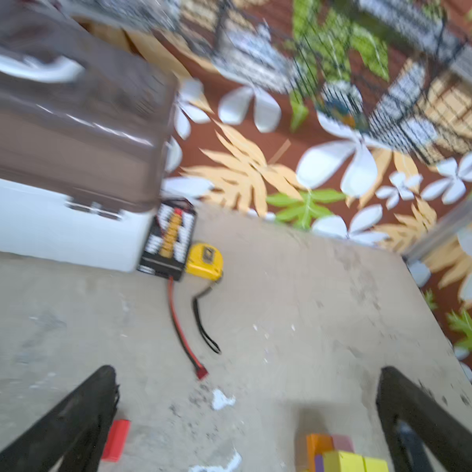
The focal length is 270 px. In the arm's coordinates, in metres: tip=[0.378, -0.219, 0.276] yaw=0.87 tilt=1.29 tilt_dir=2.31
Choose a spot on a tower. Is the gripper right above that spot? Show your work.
Tower: pixel (342, 455)
Going straight down, the gripper lands: below the picture
Error right in the picture ~ 0.185 m
Error up in the picture ~ 0.010 m
Picture right, in the arm's axes = (cos(yaw), sin(yaw)) = (cos(0.87), sin(0.87)) = (0.645, 0.764)
Picture up, in the arm's axes = (-sin(yaw), cos(yaw)) = (-0.764, 0.645)
Move = error right * picture right + error up * picture up = 0.185 * (0.645, 0.764) + 0.010 * (-0.764, 0.645) = (0.112, 0.148) m
New position = tip + move = (0.378, -0.219) + (0.112, 0.148) = (0.490, -0.071) m
Length of the move = sqrt(0.112**2 + 0.148**2) = 0.186 m
Lined up (within 0.02 m)? 0.186 >= 0.02, so no
